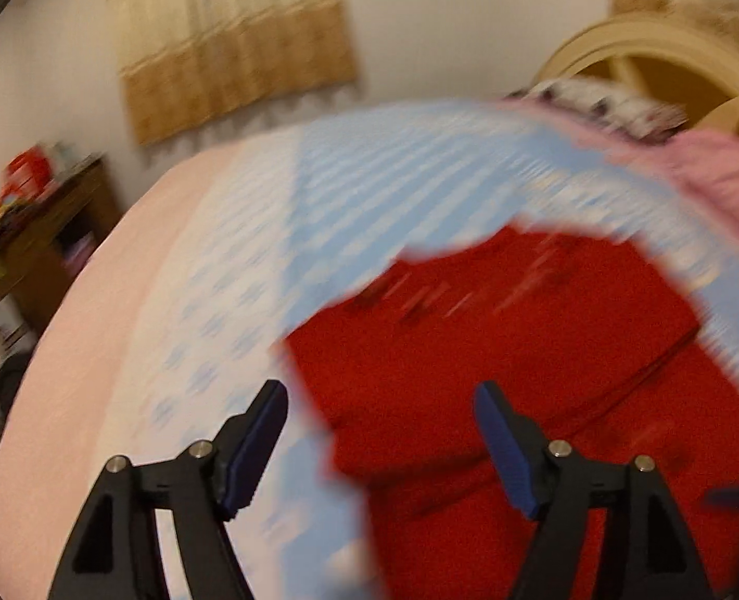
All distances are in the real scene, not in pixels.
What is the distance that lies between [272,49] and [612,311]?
2037 mm

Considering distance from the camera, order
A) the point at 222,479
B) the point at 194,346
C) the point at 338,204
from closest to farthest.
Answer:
1. the point at 222,479
2. the point at 194,346
3. the point at 338,204

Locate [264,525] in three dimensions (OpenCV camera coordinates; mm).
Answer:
(-76, 160, 176)

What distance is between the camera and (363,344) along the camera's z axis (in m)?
0.279

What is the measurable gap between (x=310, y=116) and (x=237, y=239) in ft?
5.568

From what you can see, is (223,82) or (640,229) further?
(223,82)

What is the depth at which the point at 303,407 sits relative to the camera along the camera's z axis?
24.7cm

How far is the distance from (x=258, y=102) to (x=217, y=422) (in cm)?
201.4

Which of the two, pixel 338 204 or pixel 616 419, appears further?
pixel 338 204

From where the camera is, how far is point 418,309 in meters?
0.303

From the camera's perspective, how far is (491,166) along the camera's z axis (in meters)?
0.530

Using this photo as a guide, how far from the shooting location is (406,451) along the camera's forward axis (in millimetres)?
178

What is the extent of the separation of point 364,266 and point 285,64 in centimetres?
181.4

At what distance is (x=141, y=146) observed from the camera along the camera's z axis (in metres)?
1.521

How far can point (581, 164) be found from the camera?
1.717 feet

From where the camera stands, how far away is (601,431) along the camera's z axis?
172 mm

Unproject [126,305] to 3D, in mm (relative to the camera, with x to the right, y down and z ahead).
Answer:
(-383, 7, 395)
